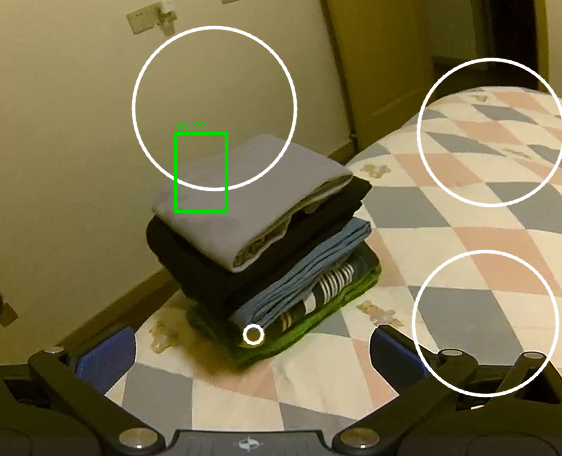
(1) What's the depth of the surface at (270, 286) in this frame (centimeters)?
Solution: 45.7cm.
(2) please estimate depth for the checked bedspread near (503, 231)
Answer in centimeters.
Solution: 61.6cm.
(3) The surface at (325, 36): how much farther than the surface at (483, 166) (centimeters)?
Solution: 108.1cm.
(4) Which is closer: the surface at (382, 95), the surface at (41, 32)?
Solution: The surface at (41, 32).
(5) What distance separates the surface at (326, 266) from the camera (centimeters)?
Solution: 51.0cm.
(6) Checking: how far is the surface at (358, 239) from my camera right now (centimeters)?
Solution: 54.3cm.
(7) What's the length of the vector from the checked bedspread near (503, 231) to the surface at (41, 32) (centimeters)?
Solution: 147.4cm.
